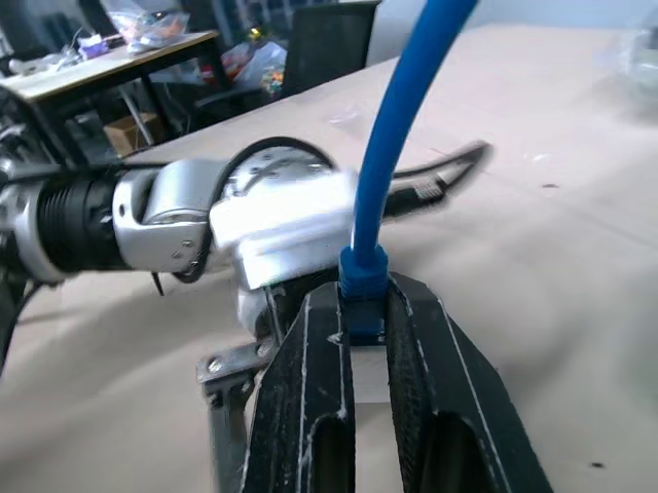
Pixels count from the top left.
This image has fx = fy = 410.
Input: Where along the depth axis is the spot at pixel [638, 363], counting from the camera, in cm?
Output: approximately 18.1 centimetres
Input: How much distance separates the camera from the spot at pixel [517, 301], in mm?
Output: approximately 222 millimetres
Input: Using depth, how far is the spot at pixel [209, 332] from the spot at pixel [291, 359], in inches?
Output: approximately 8.1 inches
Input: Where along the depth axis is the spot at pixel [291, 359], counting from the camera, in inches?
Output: approximately 2.7 inches
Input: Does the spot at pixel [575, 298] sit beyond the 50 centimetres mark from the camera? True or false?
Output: false
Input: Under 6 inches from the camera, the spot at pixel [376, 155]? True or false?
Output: true
